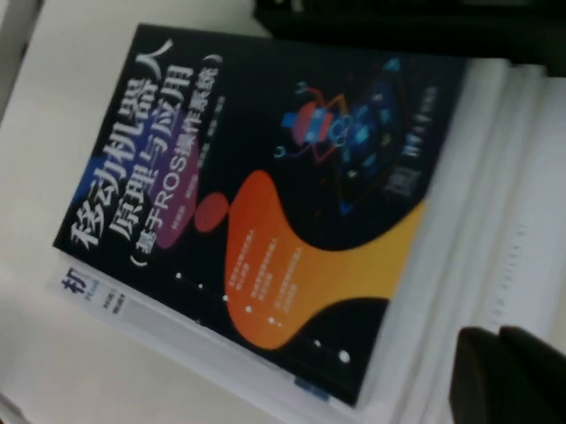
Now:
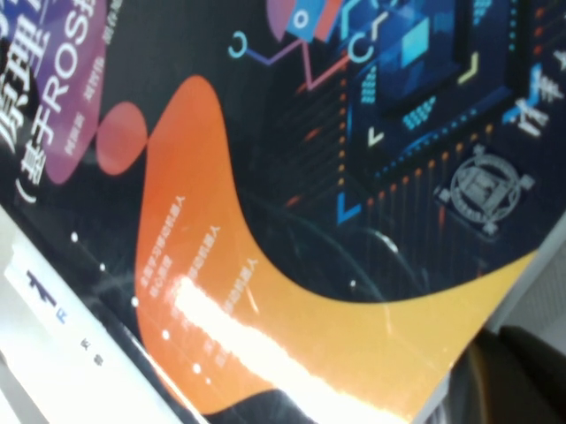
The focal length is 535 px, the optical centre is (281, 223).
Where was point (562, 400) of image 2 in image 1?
on the gripper
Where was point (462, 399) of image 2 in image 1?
on the gripper
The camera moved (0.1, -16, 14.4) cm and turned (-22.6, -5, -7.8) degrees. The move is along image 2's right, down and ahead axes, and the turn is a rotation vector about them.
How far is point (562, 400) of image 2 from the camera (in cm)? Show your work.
In image 1: it moves with the camera, so can't triangulate
Estimated depth ≈ 8.8 cm
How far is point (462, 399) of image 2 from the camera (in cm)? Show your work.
In image 1: it moves with the camera, so can't triangulate
Estimated depth ≈ 11.0 cm
